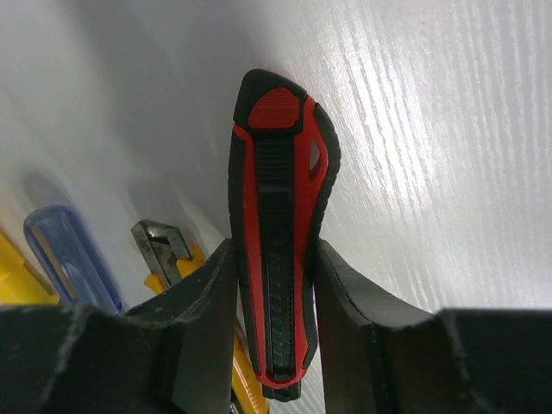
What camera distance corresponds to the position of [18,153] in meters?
0.138

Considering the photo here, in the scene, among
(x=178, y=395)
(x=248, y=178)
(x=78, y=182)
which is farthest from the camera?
(x=78, y=182)

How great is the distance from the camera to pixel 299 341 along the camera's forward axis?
0.472ft

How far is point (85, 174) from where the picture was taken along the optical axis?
140mm

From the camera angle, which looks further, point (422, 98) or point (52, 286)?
point (52, 286)

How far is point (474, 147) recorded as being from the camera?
13.6 centimetres

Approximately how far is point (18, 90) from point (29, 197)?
0.045m

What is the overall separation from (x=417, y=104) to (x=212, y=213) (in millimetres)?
94

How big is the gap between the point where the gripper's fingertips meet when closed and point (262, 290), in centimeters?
2.3

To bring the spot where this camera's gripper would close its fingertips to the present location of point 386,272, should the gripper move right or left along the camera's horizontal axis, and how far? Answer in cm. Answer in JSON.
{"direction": "right", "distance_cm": 5.2}

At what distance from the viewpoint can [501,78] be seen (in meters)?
0.126

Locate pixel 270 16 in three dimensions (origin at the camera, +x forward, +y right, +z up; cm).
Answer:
(11.7, -0.3, 6.7)

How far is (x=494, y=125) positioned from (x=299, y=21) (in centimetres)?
8.7

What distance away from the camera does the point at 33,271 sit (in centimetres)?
15.9

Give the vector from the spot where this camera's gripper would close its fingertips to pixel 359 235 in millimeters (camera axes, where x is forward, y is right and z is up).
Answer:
(3, 37, 5)

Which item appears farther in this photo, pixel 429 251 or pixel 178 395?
pixel 429 251

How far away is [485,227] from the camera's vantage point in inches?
5.95

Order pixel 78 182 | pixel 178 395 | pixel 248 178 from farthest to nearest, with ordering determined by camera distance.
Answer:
pixel 78 182 → pixel 248 178 → pixel 178 395

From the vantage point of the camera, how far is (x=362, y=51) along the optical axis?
12.1cm

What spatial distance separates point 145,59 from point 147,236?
7.0 cm

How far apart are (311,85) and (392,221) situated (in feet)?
0.224

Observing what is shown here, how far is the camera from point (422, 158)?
137mm

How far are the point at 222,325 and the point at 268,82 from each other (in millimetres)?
75

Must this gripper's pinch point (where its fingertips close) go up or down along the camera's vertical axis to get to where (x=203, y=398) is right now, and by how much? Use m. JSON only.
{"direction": "down", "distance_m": 0.027}

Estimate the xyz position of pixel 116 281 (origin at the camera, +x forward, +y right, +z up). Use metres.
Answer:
(0.161, -0.079, -0.035)

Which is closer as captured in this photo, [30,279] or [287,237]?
[287,237]

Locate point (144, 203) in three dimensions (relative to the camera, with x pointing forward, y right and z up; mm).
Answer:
(145, -58, 3)
